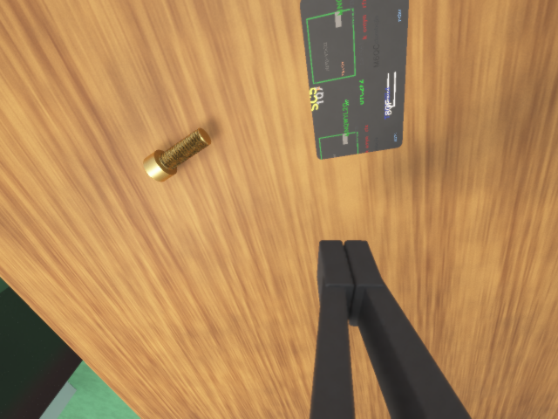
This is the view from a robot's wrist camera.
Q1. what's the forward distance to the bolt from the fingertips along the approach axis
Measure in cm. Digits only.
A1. 5.3

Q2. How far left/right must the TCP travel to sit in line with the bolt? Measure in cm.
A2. 9.8 left

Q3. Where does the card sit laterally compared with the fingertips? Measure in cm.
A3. 1.0 right

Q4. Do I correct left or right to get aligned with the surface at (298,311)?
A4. left

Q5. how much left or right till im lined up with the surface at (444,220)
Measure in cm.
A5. 8.7 right

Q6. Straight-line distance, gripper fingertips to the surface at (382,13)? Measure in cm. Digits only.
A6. 12.8

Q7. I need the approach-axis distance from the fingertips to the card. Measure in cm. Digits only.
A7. 6.8

